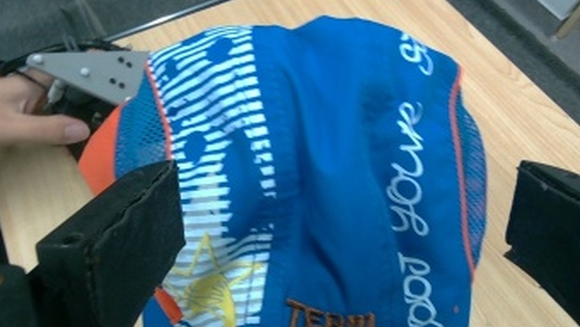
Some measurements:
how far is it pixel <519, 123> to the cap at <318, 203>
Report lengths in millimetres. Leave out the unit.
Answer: 413
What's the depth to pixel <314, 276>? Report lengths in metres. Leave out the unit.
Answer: 0.120
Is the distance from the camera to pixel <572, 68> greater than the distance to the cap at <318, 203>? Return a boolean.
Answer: true
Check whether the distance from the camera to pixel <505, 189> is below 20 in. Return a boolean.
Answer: true
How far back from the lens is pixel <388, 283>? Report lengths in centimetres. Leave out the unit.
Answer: 12.0
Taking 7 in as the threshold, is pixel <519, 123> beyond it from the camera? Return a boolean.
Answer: true
